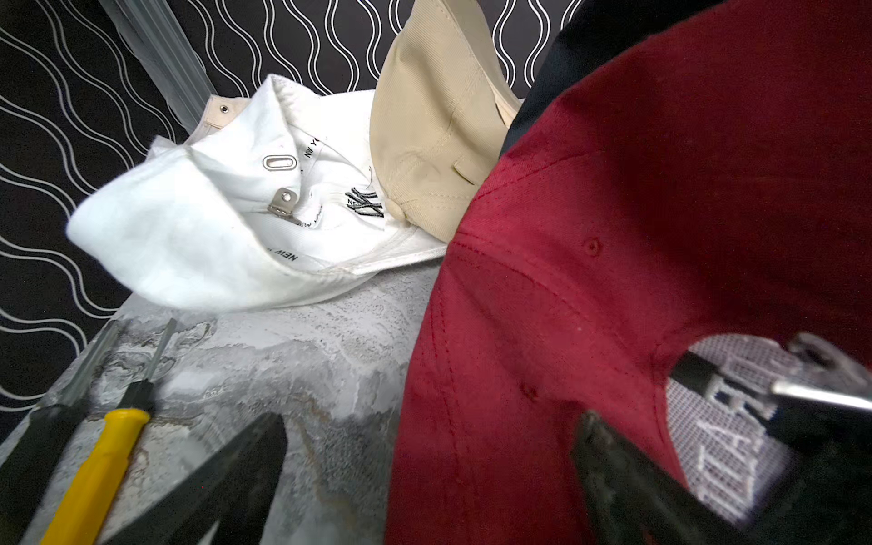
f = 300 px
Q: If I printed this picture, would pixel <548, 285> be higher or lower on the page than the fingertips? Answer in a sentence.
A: In the picture, pixel <548, 285> appears higher than the fingertips.
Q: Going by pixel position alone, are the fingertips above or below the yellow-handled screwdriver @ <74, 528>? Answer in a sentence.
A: The fingertips appear above the yellow-handled screwdriver @ <74, 528> in the photo.
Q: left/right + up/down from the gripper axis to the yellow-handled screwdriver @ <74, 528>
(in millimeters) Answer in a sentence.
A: The alignment correction needed for the yellow-handled screwdriver @ <74, 528> in the gripper frame is 159 mm left and 75 mm down.
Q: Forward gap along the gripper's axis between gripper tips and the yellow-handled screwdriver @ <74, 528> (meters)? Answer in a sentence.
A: Counting only the direction the gripper points, the yellow-handled screwdriver @ <74, 528> is ahead of the jaw tips by 0.008 m.
